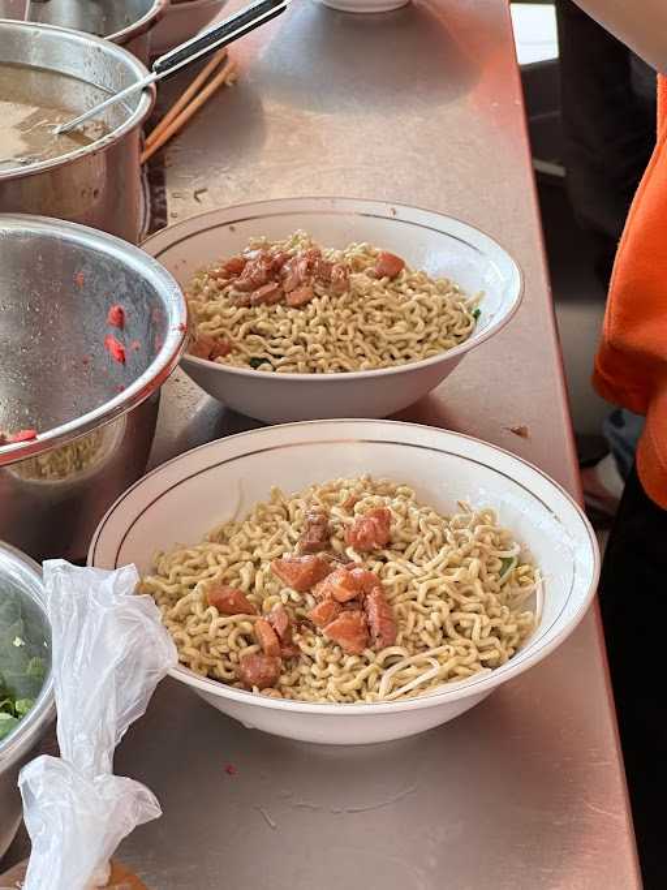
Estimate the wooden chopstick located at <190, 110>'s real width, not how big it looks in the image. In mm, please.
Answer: 7 millimetres.
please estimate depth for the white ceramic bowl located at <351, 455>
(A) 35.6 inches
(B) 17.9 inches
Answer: (A)
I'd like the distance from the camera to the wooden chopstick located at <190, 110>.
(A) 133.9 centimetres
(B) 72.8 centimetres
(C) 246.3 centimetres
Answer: (A)
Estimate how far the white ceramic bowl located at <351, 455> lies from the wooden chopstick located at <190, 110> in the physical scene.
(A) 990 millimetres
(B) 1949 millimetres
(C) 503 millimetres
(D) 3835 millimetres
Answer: (C)
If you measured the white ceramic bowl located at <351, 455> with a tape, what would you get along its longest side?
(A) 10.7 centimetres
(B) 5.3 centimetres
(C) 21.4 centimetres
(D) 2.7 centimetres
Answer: (C)
